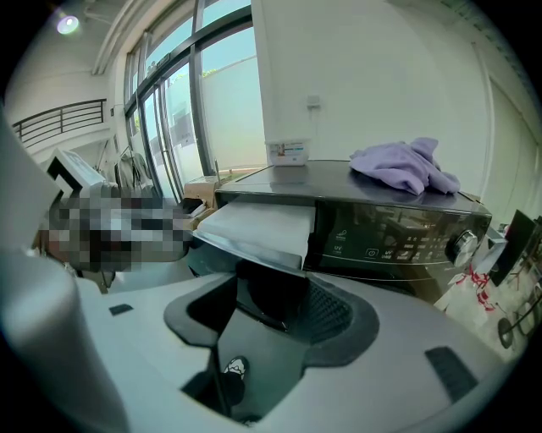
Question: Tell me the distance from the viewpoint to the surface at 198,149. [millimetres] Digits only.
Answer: 1398

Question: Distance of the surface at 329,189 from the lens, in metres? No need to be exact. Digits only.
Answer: 0.18

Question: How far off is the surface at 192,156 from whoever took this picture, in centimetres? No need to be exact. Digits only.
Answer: 155

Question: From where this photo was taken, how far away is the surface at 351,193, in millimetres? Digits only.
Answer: 157

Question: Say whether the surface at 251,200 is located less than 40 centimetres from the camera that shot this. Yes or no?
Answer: yes

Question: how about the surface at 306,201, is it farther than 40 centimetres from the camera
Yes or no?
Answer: no

